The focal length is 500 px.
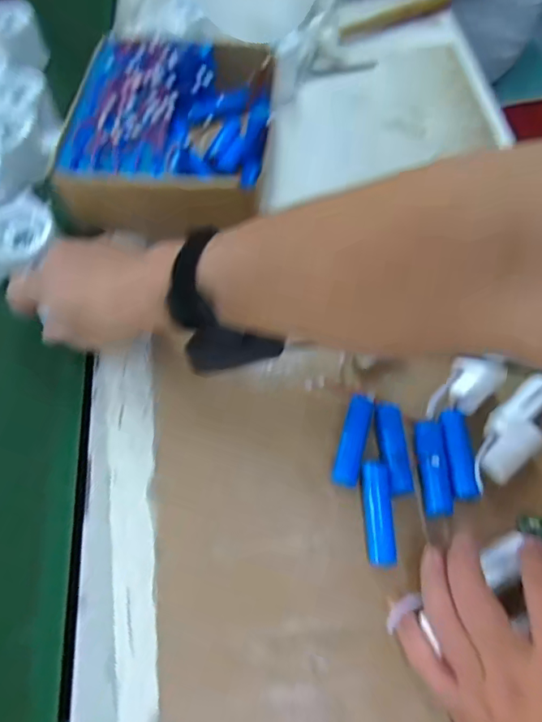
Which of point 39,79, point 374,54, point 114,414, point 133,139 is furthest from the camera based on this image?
point 374,54

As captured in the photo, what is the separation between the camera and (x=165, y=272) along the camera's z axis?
0.334 m

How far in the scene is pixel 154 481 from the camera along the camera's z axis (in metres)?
0.382

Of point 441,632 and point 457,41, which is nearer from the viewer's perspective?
point 441,632

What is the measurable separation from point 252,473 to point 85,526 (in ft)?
0.428

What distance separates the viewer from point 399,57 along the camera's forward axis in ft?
2.005

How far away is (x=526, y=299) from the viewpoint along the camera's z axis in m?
0.215

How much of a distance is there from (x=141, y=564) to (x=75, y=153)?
0.346 m

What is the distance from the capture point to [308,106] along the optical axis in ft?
1.917

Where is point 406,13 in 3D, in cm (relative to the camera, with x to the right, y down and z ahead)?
(18.3, -46.8, 67.4)

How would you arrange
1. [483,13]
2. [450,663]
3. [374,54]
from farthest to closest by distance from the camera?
[483,13] → [374,54] → [450,663]

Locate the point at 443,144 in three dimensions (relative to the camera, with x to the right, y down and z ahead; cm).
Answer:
(19.0, -23.8, 55.2)

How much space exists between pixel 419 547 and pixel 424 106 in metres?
0.493

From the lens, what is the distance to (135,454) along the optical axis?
38.7 cm

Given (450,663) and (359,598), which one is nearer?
(450,663)

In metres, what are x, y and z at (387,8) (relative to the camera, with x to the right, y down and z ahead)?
(0.154, -0.465, 0.661)

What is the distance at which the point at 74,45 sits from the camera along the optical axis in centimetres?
122.8

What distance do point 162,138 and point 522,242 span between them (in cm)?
33.8

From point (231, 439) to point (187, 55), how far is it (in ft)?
1.300

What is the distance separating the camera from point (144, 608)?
1.117 feet

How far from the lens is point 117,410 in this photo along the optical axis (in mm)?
399

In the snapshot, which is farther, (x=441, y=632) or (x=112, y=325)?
(x=112, y=325)

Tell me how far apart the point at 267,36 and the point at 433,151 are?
726 millimetres
